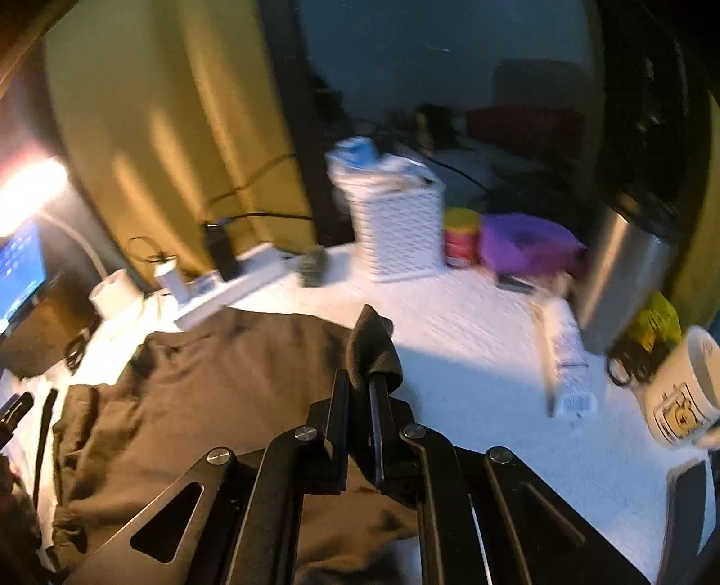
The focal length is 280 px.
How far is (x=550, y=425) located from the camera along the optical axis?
175 millimetres

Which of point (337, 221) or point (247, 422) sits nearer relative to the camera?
point (247, 422)

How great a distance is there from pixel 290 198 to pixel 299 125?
0.341 feet

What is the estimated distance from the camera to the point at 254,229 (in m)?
0.391

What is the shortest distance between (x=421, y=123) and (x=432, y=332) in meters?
0.286

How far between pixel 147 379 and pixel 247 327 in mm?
158

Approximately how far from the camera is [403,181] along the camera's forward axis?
250 mm

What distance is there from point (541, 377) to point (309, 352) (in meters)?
0.222

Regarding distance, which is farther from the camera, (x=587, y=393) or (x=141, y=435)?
(x=141, y=435)

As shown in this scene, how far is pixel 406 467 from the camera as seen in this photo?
0.211ft

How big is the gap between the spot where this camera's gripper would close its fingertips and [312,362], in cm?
13.1

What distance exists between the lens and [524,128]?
0.305 metres

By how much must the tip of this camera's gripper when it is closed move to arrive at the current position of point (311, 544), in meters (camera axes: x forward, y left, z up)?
(0.007, 0.033, -0.125)

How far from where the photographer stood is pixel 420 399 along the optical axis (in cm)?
22.4

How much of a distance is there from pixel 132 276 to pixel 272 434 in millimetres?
431

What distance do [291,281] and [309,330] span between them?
114 millimetres

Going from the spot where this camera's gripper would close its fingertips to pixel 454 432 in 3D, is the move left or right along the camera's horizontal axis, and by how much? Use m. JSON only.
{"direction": "right", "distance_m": 0.076}

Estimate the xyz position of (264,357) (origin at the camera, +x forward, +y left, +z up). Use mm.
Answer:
(275, 97, -52)

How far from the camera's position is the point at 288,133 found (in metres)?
0.271

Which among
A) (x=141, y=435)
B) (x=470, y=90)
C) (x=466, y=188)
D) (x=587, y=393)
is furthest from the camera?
(x=466, y=188)

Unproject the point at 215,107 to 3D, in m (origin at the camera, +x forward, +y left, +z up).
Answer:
(0.213, 0.154, 0.217)

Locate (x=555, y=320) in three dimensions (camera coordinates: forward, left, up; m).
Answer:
(0.217, -0.190, -0.012)

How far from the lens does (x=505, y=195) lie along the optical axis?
38.1cm

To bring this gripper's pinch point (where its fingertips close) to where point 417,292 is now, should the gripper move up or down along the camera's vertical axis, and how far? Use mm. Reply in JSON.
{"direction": "up", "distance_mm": 54}

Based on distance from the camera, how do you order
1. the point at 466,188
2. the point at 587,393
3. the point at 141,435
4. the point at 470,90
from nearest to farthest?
1. the point at 587,393
2. the point at 141,435
3. the point at 470,90
4. the point at 466,188

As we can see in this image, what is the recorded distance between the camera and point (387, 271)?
33.0 centimetres

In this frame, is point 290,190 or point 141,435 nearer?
point 141,435
